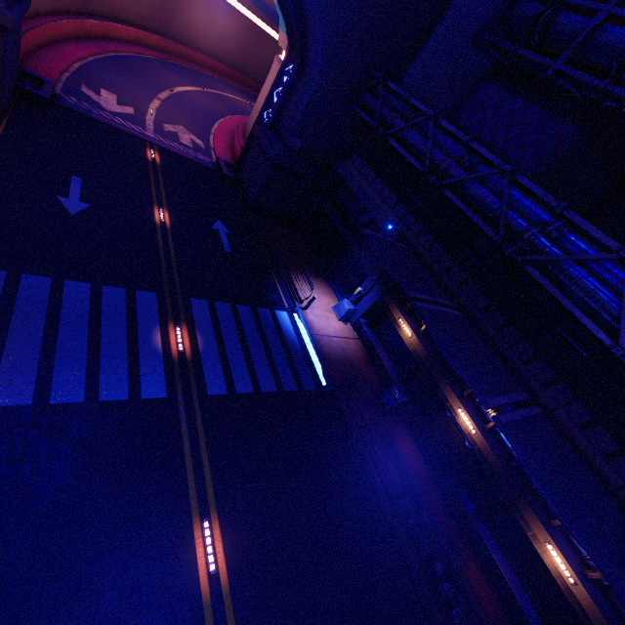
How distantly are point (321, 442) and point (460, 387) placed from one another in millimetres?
7072

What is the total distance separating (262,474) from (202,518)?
215 cm

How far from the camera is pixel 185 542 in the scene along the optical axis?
7.71 m

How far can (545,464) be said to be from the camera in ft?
27.2

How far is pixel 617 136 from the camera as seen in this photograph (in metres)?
16.0

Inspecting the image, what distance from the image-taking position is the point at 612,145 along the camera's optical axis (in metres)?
16.4

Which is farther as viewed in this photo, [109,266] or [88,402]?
[109,266]

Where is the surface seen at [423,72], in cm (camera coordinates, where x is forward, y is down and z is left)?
(1839, -1411, -652)

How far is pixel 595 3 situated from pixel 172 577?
24978mm

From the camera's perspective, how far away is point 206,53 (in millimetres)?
42438

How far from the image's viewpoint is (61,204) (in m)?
12.6

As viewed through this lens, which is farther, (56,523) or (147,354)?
(147,354)

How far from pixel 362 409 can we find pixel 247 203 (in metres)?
15.9

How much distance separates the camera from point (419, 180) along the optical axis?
1656 centimetres

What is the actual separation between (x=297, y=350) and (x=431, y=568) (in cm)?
950

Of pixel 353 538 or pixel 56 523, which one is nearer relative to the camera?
pixel 56 523

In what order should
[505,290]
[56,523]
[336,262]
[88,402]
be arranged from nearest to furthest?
[56,523], [88,402], [505,290], [336,262]

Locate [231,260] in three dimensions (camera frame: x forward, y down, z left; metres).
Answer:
(16.72, -2.80, 4.31)

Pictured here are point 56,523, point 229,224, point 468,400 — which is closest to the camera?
point 56,523

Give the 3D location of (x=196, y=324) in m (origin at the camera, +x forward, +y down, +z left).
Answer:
(12.45, 0.49, 4.61)

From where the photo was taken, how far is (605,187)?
17969 mm

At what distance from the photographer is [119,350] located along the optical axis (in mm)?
10000

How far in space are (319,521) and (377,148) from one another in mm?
19433
